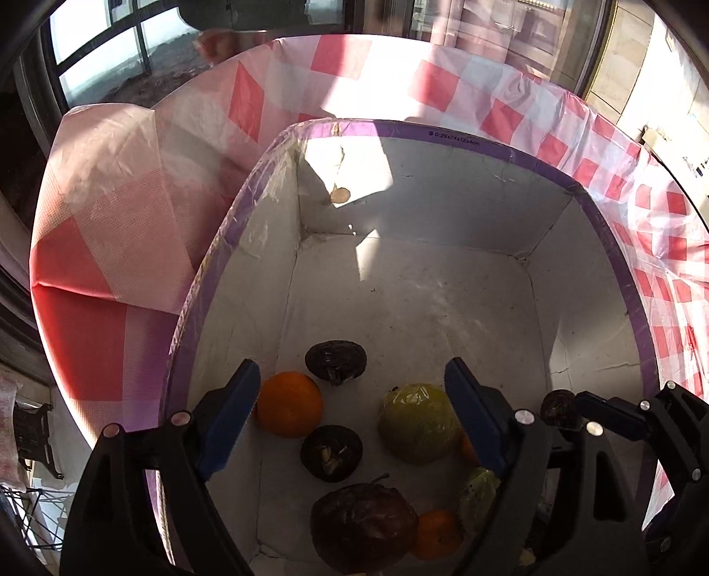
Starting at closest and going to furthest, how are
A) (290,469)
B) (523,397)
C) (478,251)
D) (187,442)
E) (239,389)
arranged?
(187,442) → (239,389) → (290,469) → (523,397) → (478,251)

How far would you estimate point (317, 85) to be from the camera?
231 millimetres

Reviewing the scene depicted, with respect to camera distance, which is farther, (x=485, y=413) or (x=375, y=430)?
(x=375, y=430)

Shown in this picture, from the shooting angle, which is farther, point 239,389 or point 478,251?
point 478,251

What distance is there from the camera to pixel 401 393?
179 mm

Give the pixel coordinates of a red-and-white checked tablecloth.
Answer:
[665,275]

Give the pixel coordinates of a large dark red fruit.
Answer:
(364, 527)

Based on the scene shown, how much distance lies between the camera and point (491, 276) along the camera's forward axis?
24.6cm

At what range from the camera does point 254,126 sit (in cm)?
18.5

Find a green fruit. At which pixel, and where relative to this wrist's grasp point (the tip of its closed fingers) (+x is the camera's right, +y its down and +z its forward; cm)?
(419,422), offset (4.3, 5.1, 3.0)

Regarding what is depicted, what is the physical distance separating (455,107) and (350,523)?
40.7cm

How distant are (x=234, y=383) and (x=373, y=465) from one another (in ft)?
0.446

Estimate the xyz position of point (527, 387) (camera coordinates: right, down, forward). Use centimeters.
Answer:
(15.4, 8.4, 19.6)

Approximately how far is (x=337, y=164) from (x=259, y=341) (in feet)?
0.462

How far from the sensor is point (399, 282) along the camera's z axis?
0.783 feet

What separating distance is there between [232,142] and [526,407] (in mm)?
312

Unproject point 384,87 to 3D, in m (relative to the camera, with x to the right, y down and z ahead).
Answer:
(0.036, -0.234, 0.247)

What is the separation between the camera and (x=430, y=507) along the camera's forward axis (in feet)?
0.493

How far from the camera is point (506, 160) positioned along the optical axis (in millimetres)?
174

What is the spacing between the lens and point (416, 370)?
0.668ft
